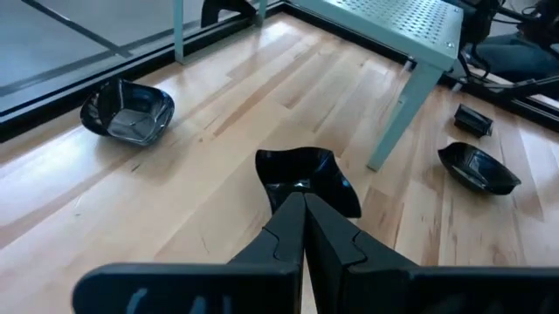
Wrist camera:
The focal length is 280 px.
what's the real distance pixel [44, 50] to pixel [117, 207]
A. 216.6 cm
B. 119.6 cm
A
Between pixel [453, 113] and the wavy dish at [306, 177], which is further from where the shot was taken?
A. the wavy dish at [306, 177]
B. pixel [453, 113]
B
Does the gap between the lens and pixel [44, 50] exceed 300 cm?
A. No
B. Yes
A
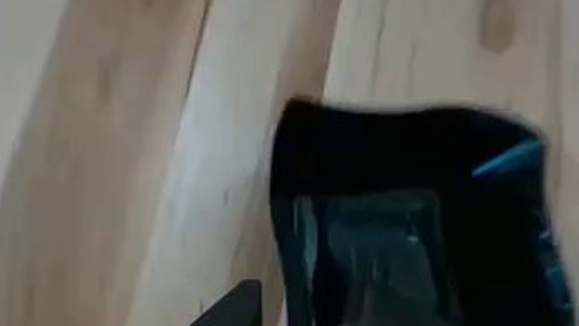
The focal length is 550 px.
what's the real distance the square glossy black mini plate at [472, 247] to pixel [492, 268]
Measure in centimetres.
0.8 cm
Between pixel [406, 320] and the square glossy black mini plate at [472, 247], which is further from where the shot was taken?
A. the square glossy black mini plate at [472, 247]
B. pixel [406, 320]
A
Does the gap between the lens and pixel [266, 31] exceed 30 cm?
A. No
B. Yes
A
